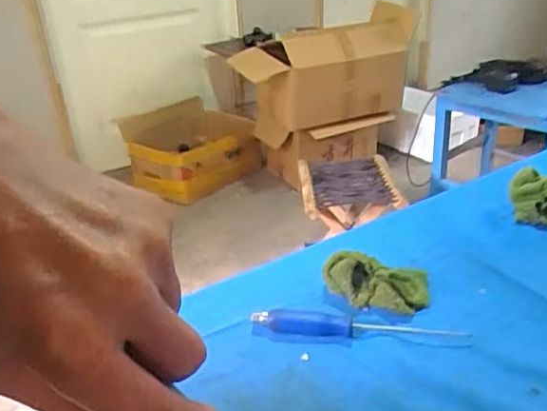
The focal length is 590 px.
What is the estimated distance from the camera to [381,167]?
1660 millimetres

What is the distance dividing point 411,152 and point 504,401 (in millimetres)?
1984

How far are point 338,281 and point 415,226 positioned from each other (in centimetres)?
16.8

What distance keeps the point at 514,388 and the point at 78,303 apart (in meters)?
0.379

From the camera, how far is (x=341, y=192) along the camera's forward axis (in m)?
1.596

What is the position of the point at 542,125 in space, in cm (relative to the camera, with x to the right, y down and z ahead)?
(80.0, -23.8, 172.2)

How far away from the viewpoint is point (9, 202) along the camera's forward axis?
20.3 centimetres

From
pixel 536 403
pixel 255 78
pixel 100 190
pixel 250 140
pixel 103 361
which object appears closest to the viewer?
pixel 103 361

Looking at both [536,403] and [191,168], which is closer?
[536,403]

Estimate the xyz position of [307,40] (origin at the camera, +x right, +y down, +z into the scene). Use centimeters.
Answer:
(13.1, -62.7, 227.9)

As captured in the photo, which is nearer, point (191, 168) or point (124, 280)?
point (124, 280)

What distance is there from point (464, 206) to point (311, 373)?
0.358 meters

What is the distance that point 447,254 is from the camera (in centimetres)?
63.7

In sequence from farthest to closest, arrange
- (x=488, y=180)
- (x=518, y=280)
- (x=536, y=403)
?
(x=488, y=180)
(x=518, y=280)
(x=536, y=403)

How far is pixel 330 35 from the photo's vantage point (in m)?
2.204

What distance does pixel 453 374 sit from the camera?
466mm

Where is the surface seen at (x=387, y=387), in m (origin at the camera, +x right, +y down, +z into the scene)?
(0.091, 0.145, 0.456)

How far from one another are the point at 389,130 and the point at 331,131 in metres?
0.271

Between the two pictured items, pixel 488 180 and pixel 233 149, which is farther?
pixel 233 149

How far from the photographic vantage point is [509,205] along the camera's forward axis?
0.705 m

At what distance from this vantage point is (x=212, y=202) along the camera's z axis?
7.786 feet

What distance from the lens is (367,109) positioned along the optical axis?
7.111ft

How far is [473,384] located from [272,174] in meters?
1.889
